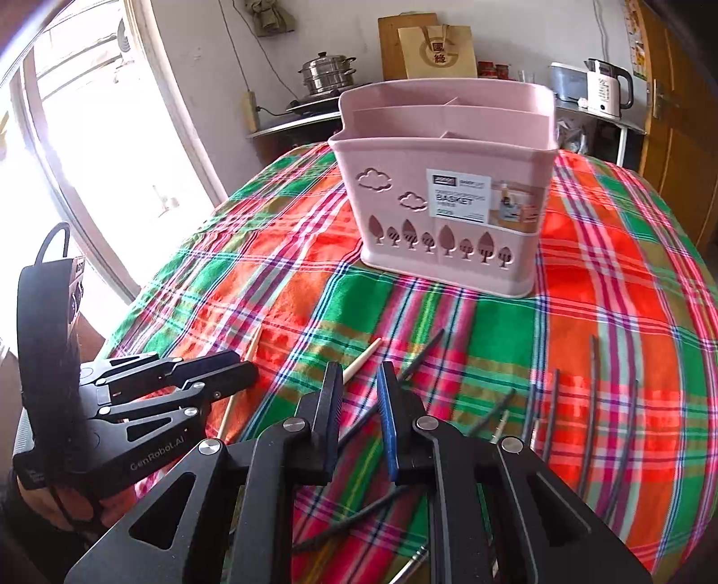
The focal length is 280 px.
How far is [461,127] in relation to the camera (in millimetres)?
151

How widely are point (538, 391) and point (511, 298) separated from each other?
7.3 centimetres

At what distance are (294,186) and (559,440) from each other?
43.8 centimetres

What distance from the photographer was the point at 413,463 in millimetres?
66

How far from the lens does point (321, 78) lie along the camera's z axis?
99.2cm

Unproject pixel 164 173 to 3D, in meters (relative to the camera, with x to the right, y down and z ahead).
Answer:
(-2.384, -1.585, 2.542)

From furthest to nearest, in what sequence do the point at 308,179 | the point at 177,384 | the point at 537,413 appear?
the point at 308,179, the point at 177,384, the point at 537,413

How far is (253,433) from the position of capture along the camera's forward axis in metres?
0.16

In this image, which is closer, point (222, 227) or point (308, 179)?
point (222, 227)

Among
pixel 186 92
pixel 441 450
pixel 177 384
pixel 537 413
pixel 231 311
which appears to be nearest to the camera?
pixel 441 450

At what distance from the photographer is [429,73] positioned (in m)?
0.86

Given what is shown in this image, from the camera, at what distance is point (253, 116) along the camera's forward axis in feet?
3.69

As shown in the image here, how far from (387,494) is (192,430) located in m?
0.10

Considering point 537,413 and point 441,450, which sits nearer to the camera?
point 441,450

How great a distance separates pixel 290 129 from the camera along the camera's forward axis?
1.24 meters

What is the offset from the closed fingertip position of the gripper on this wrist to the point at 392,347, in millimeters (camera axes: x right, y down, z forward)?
(22, -6, 48)

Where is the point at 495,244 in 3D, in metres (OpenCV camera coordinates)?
(0.090, -0.037, 0.161)

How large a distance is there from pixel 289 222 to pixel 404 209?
0.18 m

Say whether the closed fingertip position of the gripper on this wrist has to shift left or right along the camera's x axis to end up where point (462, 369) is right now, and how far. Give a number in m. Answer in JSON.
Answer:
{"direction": "right", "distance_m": 0.063}

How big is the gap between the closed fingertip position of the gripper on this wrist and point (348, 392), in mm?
40

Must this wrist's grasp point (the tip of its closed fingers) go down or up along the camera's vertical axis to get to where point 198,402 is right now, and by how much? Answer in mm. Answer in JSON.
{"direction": "down", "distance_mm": 19}

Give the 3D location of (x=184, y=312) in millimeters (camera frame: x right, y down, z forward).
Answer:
(-187, 12, 257)

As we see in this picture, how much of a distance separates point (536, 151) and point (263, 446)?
168mm

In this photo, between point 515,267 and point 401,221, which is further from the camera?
point 401,221

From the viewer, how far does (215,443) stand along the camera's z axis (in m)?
0.07

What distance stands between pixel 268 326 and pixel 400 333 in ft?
0.34

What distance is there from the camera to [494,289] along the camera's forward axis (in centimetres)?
18.4
